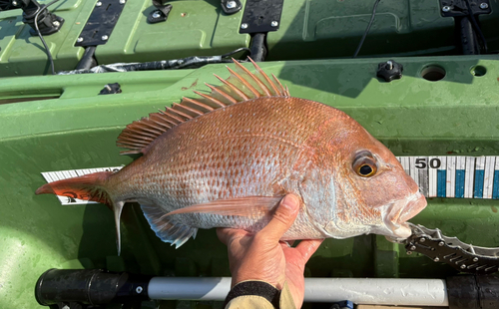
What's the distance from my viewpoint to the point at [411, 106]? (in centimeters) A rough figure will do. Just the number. 59
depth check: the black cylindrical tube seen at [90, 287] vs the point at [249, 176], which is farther black cylindrical tube seen at [90, 287]
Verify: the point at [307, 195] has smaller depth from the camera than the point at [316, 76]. Yes.
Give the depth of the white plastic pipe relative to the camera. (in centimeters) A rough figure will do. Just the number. 64
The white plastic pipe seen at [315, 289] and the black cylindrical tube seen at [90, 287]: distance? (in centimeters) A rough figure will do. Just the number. 33
